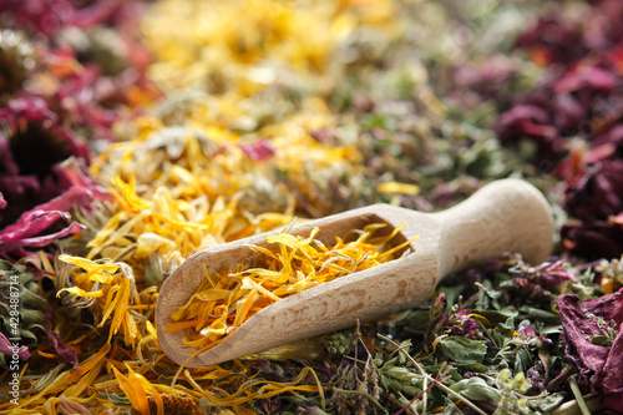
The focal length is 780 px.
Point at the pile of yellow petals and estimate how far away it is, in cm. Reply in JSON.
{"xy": [277, 278], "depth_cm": 16.5}
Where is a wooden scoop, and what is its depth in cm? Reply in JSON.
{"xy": [376, 284], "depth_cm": 16.6}
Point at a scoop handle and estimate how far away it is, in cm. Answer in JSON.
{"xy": [496, 226], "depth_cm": 19.0}
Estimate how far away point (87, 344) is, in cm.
17.6
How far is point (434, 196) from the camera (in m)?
0.222
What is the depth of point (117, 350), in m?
0.172
